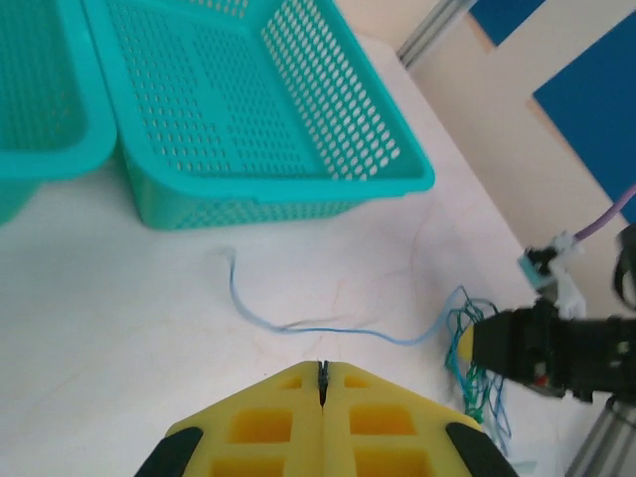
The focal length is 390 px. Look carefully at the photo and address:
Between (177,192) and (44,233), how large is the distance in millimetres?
118

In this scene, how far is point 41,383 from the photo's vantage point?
207 millimetres

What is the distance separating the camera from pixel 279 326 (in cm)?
30.6

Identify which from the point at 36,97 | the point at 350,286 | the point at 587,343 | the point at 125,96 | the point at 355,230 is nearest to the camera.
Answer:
the point at 125,96

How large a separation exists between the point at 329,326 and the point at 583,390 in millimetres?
202

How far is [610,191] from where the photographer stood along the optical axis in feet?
1.948

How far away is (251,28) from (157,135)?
0.235 m

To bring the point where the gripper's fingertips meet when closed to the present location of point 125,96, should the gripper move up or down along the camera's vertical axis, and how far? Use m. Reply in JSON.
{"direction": "up", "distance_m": 0.108}

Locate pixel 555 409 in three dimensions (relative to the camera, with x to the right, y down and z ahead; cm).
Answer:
(27.8, 20.2, 45.4)

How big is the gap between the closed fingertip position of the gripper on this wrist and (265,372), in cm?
20.1

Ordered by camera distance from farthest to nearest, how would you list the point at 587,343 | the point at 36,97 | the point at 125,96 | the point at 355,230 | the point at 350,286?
1. the point at 355,230
2. the point at 350,286
3. the point at 587,343
4. the point at 36,97
5. the point at 125,96

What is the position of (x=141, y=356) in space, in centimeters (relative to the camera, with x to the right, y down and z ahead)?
(-11.0, 7.3, 24.0)

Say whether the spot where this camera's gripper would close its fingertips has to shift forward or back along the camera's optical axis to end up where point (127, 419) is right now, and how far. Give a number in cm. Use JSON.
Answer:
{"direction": "forward", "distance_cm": 12.7}

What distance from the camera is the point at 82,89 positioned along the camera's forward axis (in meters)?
0.189

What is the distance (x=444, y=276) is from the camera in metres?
0.465

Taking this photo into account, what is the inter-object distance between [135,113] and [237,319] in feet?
0.515

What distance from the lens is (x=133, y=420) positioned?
22.1cm

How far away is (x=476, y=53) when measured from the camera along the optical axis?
72.2 centimetres

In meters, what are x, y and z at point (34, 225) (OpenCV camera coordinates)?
(-0.179, -0.008, 0.243)

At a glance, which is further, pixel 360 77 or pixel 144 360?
pixel 360 77

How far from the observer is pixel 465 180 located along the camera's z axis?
638mm

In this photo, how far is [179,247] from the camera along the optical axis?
0.958 feet

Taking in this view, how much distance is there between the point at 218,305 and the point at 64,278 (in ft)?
0.325

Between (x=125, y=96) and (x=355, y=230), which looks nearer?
(x=125, y=96)

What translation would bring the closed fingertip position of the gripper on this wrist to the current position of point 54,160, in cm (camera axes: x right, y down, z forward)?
(-11.3, -6.8, 7.0)

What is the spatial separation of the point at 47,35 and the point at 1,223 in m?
0.110

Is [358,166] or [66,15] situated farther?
[358,166]
